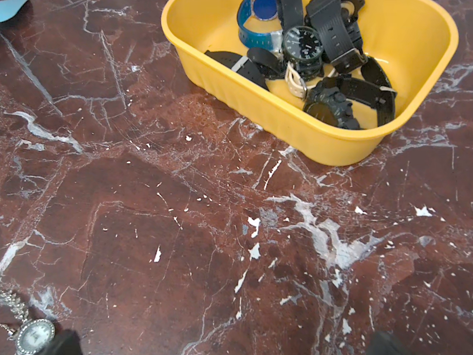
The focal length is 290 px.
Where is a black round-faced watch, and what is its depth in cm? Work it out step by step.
Position in the image: (301, 39)
Edges: (303, 26), (303, 79)
Span in the image = 79 - 26 = 53 px
Actual span ~ 5.0 cm
Depth = focal length * actual span / span in the image = 290 * 5.0 / 53 = 27.4 cm
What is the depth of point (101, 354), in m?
0.22
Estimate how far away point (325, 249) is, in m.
0.24
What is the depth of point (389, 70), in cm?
30.3
